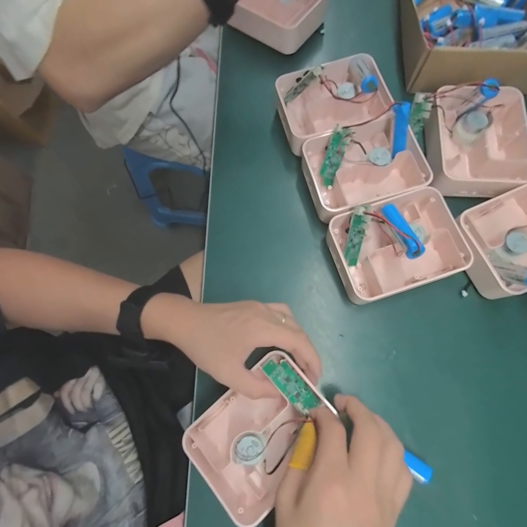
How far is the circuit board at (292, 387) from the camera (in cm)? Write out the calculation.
Opposite edges: (268, 359), (312, 409)
True span: about 6.3 cm
Apparent span = sqrt((312 - 268)^2 + (409 - 359)^2) = 67 px
Focal length: about 310 px
Depth = focal length * true span / apparent span = 310 * 6.3 / 67 = 29.1 cm
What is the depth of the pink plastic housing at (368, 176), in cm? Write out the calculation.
Opposite edges: (307, 185), (418, 143)
True span: about 14.2 cm
Apparent span = sqrt((418 - 307)^2 + (185 - 143)^2) = 119 px
Depth = focal length * true span / apparent span = 310 * 14.2 / 119 = 37.0 cm
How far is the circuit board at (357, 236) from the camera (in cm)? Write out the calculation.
Opposite edges: (362, 206), (348, 266)
True span: about 6.8 cm
Apparent span = sqrt((362 - 348)^2 + (266 - 206)^2) = 62 px
Depth = focal length * true span / apparent span = 310 * 6.8 / 62 = 34.0 cm
